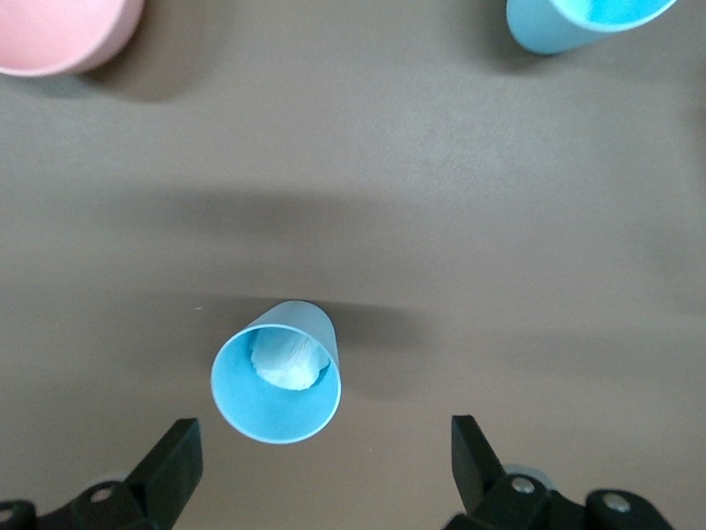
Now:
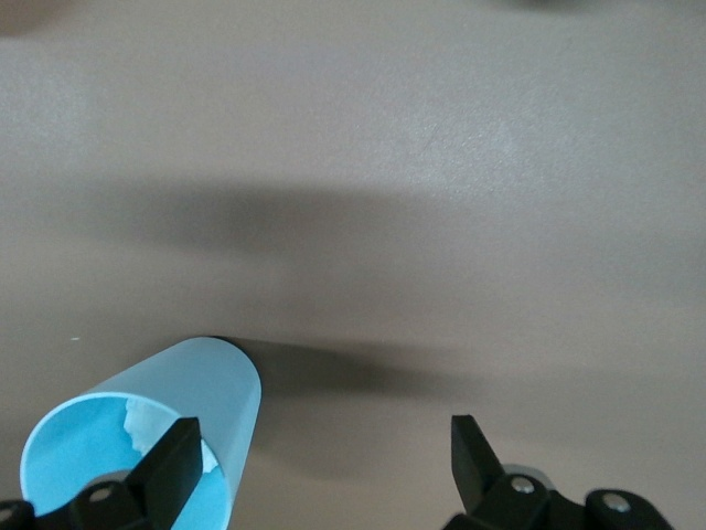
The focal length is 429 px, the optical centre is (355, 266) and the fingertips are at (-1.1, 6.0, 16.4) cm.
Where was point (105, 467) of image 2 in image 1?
[243, 385]
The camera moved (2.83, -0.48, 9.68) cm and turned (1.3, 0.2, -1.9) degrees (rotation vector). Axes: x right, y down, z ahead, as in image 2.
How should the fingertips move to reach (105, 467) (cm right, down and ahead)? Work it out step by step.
Match in image 1: (243, 385)
Lens distortion: small
With the camera's turn undone = (243, 385) rotated by (-1.3, -0.2, 1.9) degrees = (237, 392)
Parallax in x = 237 - 105 = 132 px
Pixels from centre = 237 - 355 = -118 px
Depth = (focal length * move right - pixels from centre * move ahead) / parallax = (429 * 2.83 - (-118) * 9.68) / 132 = (1214.07 - (-1142.24)) / 132 = 2356.31 / 132 = 17.9 cm
Right of the camera: about -10.6 cm
Down from the camera: about 8.5 cm
Offset = (right, down, depth) - fingertips = (-10.6, 8.5, 17.9) - (-1.1, 6.0, 16.4) = (-9.5, 2.5, 1.5) cm
Between the fingers? no
